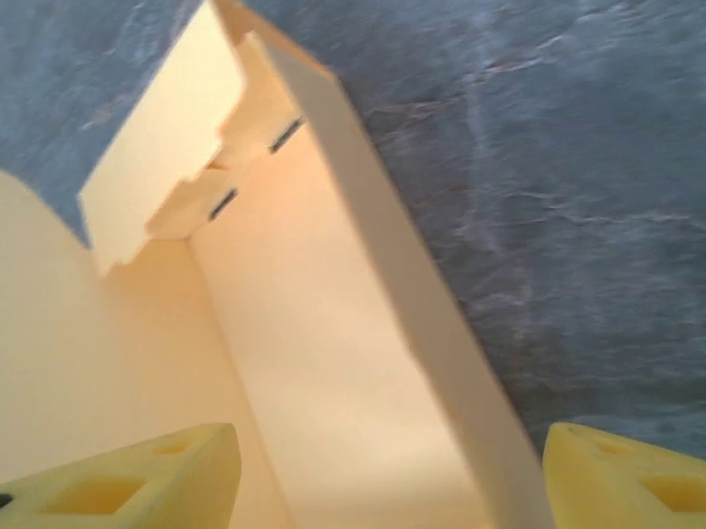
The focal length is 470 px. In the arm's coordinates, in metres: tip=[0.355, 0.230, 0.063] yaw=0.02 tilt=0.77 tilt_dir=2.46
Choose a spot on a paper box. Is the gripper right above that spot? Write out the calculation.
Paper box: at (262, 295)
Where the gripper would land: (486, 397)
Error right in the image ≈ -0.088 m
Error up in the image ≈ 0.027 m
Image right, in the arm's axes = (cos(yaw), sin(yaw)) = (cos(0.02), sin(0.02)) = (1.000, 0.020)
Image up, in the arm's axes = (-sin(yaw), cos(yaw)) = (-0.020, 1.000)
Move = error right × image right + error up × image up = -0.088 × (1.000, 0.020) + 0.027 × (-0.020, 1.000) = (-0.089, 0.025) m
Goal = tip + move = (0.355, 0.230) + (-0.089, 0.025) = (0.266, 0.255) m
Distance to move = √((-0.089)² + 0.025²) = 0.092 m
Lined up (within 0.02 m)? 0.092 ≥ 0.02, so no
